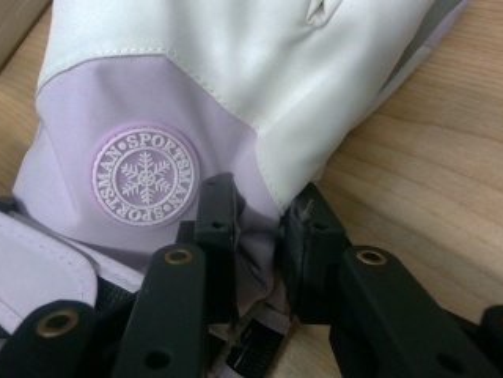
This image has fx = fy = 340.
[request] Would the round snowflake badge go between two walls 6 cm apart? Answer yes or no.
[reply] Yes.
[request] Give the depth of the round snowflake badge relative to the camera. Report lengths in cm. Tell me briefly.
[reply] 9 cm, roughly.
